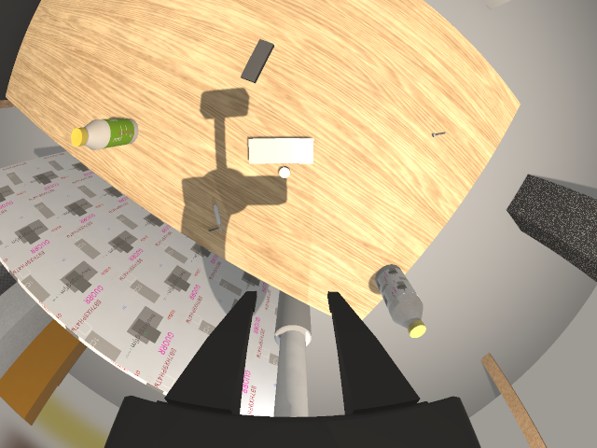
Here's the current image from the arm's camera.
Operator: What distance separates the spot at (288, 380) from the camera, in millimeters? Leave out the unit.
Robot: 418
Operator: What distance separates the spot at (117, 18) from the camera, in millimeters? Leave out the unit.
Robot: 319
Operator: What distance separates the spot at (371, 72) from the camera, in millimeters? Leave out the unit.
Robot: 384
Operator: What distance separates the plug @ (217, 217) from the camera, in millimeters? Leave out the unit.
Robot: 472
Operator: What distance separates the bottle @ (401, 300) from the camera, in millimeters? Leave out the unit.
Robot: 410
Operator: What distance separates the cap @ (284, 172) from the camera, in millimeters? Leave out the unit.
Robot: 435
